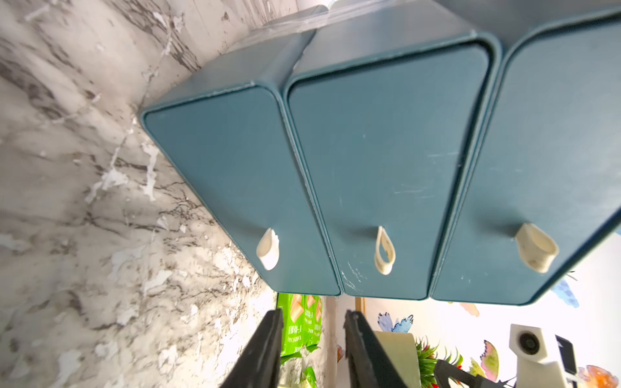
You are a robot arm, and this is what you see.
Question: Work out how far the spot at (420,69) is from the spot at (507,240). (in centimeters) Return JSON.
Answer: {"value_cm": 10.9}

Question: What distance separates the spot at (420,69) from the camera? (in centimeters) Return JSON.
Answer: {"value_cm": 7.2}

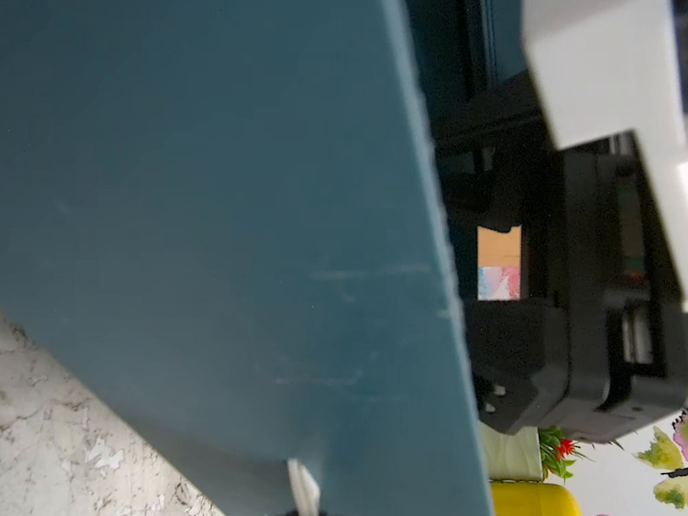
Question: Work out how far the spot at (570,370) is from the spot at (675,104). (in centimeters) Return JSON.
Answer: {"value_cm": 5.9}

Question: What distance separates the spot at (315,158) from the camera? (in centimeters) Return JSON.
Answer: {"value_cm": 4.6}

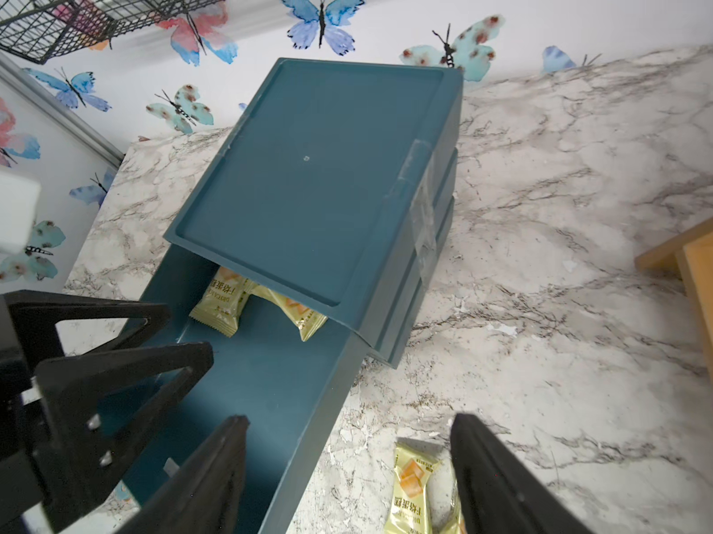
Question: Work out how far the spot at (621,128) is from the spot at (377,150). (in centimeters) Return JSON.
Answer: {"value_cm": 41.3}

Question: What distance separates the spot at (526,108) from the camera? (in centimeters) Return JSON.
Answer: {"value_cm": 47.6}

